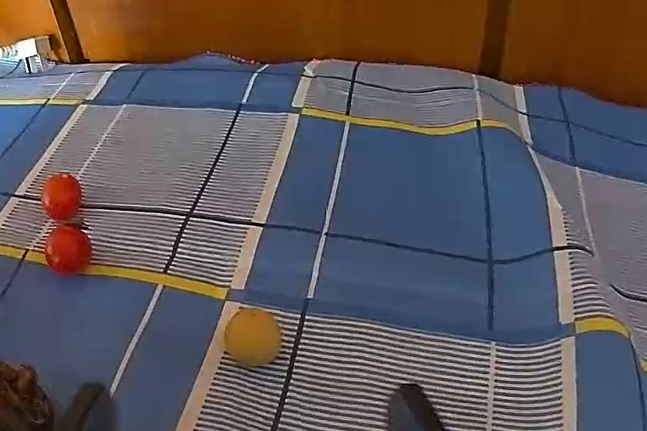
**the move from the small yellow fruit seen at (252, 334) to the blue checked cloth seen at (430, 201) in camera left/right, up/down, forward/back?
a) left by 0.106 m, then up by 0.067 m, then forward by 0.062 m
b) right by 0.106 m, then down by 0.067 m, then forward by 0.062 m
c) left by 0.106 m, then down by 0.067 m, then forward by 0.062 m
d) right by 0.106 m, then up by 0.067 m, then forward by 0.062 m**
d

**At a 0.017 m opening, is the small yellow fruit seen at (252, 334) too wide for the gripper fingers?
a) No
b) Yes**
b

